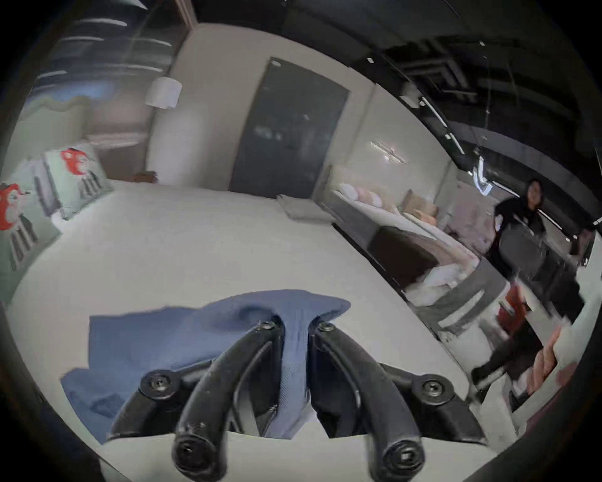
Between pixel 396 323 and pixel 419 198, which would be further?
pixel 419 198

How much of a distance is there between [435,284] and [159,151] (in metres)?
4.126

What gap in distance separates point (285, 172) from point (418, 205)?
3.582m

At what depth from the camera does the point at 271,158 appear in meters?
2.530

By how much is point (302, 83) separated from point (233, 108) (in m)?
1.098

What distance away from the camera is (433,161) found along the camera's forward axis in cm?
359.5

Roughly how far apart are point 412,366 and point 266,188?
9.278 ft

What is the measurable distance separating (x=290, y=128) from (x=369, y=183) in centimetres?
175.6

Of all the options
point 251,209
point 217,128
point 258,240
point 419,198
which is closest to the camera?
point 258,240

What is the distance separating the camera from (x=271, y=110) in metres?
2.135

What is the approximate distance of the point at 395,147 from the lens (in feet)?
10.066

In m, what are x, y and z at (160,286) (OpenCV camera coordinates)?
(-0.351, 0.114, 0.342)

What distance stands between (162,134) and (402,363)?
3163 millimetres

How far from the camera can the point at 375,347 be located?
0.397 metres

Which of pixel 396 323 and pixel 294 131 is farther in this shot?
pixel 294 131

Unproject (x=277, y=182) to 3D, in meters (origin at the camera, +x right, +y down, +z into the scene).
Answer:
(-0.382, -0.941, 2.774)

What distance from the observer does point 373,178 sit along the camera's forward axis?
10.844ft

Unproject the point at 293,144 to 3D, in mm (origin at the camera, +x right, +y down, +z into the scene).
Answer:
(-118, -1498, 2524)

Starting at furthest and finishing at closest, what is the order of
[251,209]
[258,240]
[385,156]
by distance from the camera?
[385,156] → [251,209] → [258,240]

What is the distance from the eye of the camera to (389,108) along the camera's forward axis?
2563 millimetres

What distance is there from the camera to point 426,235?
2.554m

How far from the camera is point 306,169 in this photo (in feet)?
9.214
